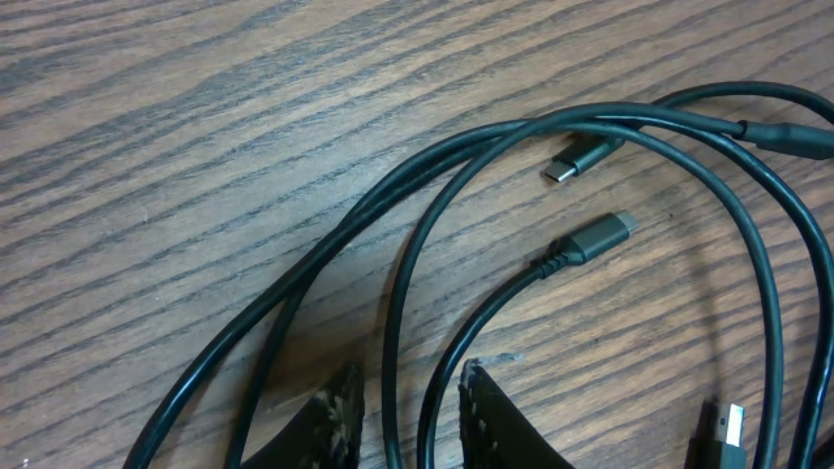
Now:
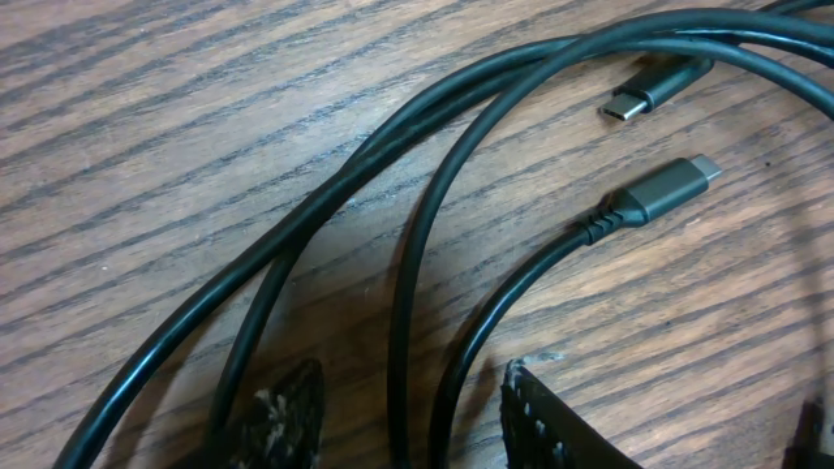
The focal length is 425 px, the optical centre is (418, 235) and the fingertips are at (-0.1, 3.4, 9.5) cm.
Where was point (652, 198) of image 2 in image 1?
[589, 244]
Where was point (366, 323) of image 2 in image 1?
[360, 340]
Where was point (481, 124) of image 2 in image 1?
[452, 187]
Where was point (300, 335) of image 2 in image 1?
[309, 350]
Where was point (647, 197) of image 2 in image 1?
[585, 243]
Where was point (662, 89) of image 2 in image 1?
[587, 159]
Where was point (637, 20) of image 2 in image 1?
[567, 109]
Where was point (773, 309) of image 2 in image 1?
[678, 328]
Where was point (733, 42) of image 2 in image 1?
[635, 126]
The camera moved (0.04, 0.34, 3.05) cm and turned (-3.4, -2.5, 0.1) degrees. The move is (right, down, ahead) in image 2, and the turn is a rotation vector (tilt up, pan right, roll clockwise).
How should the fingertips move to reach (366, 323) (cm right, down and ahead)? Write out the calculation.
Same point in image 1: (360, 340)
Lens distortion: small
Without the rotation = (360, 340) rotated by (3.4, 2.5, -0.1) degrees = (380, 313)
Parallax in x = 380 - 366 = 14 px
Pixels from centre = 380 - 418 = -38 px
Depth = (focal length * move right - pixels from centre * move ahead) / parallax = (425 * 0.04 - (-38) * 3.05) / 14 = (17 - (-115.9)) / 14 = 132.9 / 14 = 9.5 cm
Right of the camera = (x - centre x) * depth / focal length = (366 - 418) * 9.5 / 425 = -1.2 cm
Down from the camera = (y - centre y) * depth / focal length = (323 - 235) * 9.5 / 425 = 2.0 cm
Offset = (right, down, depth) - fingertips = (-1.2, 2.0, 9.5) - (-0.1, 3.4, 9.5) = (-1.1, -1.4, 0.0) cm
If I closed now, would that point be between the fingertips? maybe
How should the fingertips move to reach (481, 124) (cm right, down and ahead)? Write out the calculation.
Same point in image 1: (452, 187)
Lens distortion: small
Without the rotation = (452, 187) rotated by (3.4, 2.5, -0.1) degrees = (471, 161)
Parallax in y = 161 - 124 = 37 px
Pixels from centre = 161 - 235 = -74 px
Depth = (focal length * move down - pixels from centre * move ahead) / parallax = (425 * 0.34 - (-74) * 3.05) / 37 = (144.5 - (-225.7)) / 37 = 370.2 / 37 = 10.0 cm
Right of the camera = (x - centre x) * depth / focal length = (481 - 418) * 10.0 / 425 = 1.5 cm
Down from the camera = (y - centre y) * depth / focal length = (124 - 235) * 10.0 / 425 = -2.6 cm
Offset = (right, down, depth) - fingertips = (1.5, -2.6, 10.0) - (-0.1, 3.4, 9.5) = (1.6, -6.0, 0.5) cm
If I closed now, would that point be between the fingertips? no
